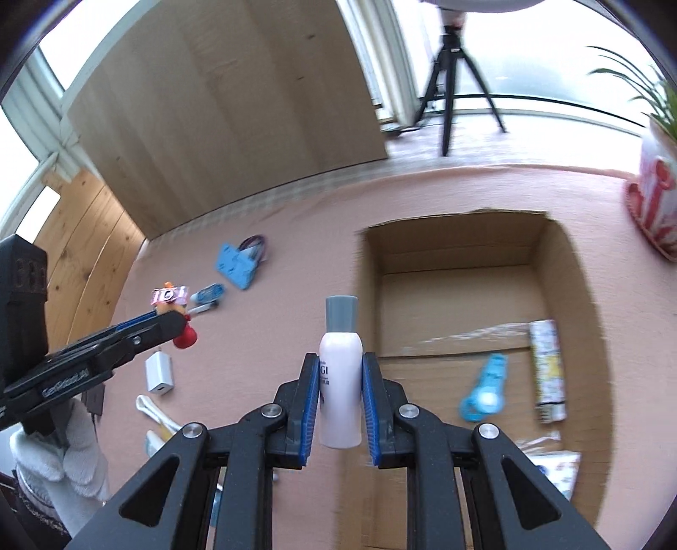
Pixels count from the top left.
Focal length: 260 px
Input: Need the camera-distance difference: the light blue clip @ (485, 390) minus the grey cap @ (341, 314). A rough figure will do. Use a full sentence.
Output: The extra depth of the light blue clip @ (485, 390) over the grey cap @ (341, 314) is 0.04 metres.
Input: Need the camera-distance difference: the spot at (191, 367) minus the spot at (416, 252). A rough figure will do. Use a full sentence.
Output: The extra depth of the spot at (191, 367) over the spot at (416, 252) is 0.06 metres.
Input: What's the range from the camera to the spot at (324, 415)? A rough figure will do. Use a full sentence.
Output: In this image, the depth of the spot at (324, 415) is roughly 0.10 metres.
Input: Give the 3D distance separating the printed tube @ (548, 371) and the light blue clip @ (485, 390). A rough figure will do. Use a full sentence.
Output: The straight-line distance between the printed tube @ (548, 371) and the light blue clip @ (485, 390) is 0.06 metres.
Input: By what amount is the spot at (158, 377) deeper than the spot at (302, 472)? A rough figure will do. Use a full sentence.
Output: The range offset of the spot at (158, 377) beyond the spot at (302, 472) is 0.07 metres.
